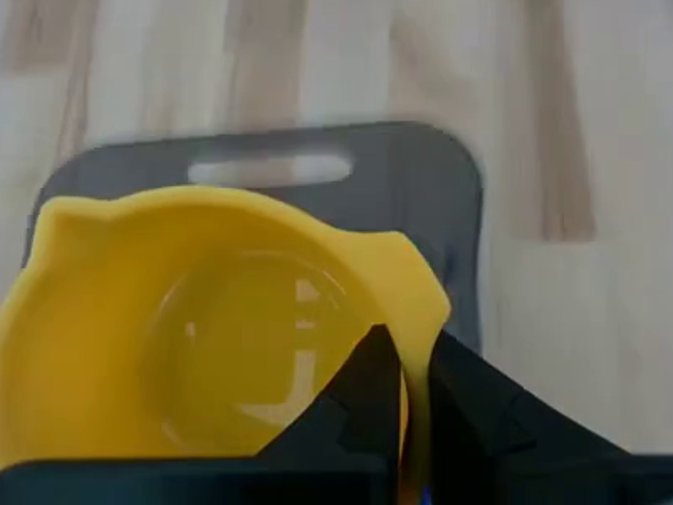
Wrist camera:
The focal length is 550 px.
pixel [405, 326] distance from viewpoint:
9.4 centimetres
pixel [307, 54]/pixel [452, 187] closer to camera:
Pixel [452, 187]
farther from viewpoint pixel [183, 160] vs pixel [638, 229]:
Pixel [183, 160]
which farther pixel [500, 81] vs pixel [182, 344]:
Pixel [500, 81]
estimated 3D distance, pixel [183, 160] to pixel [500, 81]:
15.6 centimetres
